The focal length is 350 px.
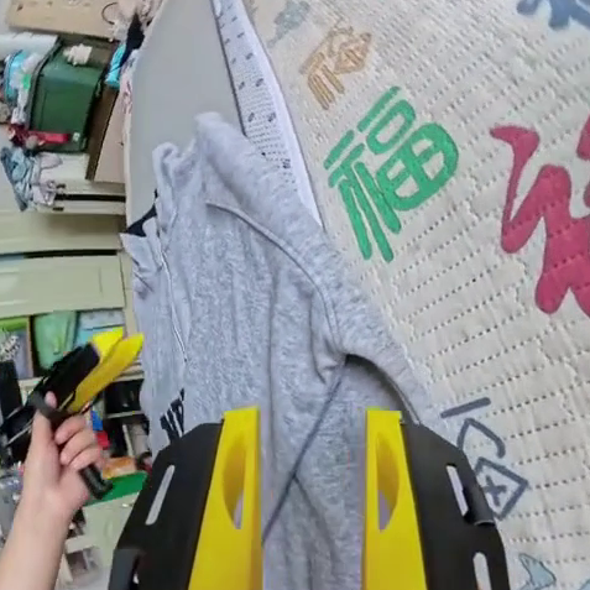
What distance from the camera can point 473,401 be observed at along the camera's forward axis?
0.219 meters

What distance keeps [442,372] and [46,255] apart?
3.586 m

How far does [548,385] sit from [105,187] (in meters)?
2.753

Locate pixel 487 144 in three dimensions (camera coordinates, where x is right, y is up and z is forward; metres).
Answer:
(0.131, 0.118, 0.228)

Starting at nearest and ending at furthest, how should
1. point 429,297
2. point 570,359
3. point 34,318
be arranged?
point 570,359 < point 429,297 < point 34,318

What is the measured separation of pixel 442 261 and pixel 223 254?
297 millimetres

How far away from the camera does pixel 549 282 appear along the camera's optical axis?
0.620 ft

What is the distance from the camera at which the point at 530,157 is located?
0.204 meters

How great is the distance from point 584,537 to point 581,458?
0.176 feet

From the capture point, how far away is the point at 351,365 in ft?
0.943

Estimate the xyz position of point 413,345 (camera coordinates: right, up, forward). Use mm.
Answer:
(93, -36, 267)

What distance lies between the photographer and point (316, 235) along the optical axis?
1.141ft

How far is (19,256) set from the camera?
2722mm

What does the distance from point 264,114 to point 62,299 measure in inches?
123.02

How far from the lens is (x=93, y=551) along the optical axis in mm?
2091

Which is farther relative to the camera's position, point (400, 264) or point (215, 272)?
point (215, 272)

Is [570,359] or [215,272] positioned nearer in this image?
[570,359]

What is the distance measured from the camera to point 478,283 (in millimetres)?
230

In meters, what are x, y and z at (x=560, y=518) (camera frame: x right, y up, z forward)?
(0.172, -0.125, 0.149)

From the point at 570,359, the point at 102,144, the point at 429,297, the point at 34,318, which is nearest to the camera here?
the point at 570,359

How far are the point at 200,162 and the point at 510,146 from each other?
1.461 feet

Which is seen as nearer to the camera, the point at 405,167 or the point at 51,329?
the point at 405,167

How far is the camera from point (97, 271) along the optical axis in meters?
3.117
